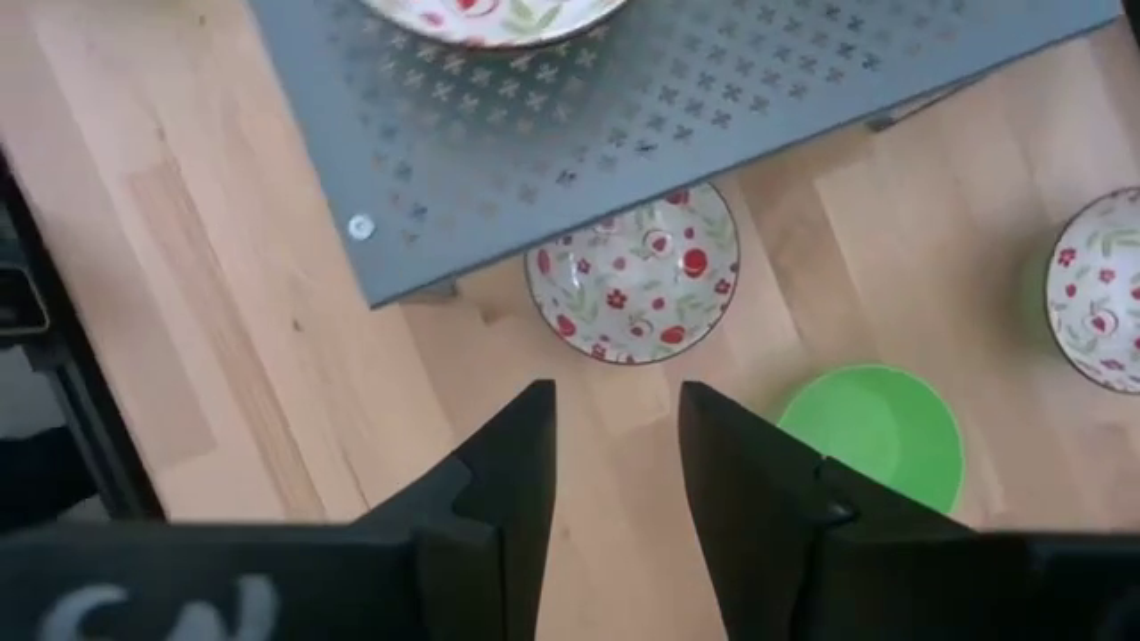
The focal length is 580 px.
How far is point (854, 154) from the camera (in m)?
0.40
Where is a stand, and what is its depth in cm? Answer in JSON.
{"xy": [713, 107], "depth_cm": 23.7}
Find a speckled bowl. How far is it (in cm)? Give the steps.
Location: (636, 276)
Edge pixels: (550, 323), (740, 247)
Size in the image = √((740 − 550)² + (323 − 247)²) = 205 px
Physical size ≈ 12.2 cm
Depth = focal length × physical size / size in the image = 580 × 12.2 / 205 = 34.5 cm
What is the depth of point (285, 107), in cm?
39.0
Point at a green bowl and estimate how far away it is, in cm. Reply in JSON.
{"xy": [873, 435], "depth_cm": 38.6}
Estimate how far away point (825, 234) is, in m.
0.39
